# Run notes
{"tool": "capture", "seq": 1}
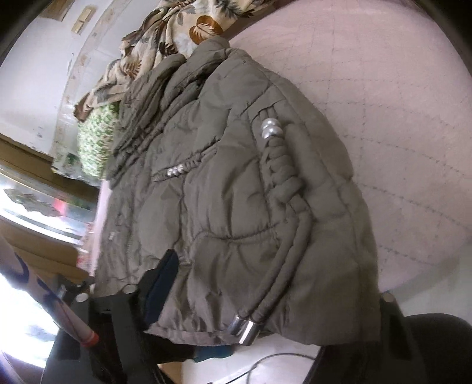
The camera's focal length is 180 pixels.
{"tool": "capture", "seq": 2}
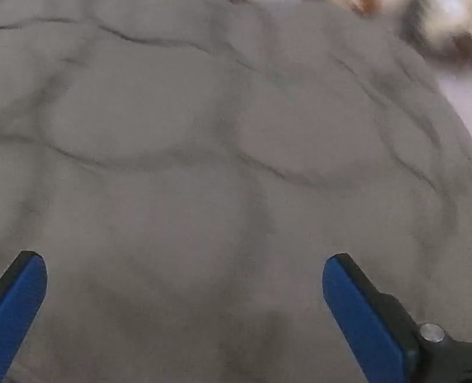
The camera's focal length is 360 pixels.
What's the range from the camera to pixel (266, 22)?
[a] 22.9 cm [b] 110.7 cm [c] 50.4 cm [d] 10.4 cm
a
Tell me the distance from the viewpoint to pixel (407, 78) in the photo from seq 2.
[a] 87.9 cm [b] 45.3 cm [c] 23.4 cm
c
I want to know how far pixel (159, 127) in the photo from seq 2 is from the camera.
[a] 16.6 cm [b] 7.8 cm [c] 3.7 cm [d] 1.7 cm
a
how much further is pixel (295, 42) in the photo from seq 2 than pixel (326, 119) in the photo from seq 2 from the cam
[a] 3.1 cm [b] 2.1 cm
a
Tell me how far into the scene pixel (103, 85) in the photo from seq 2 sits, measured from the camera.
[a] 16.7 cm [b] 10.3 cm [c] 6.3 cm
a
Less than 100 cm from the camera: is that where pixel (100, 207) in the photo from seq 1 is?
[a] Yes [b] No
a
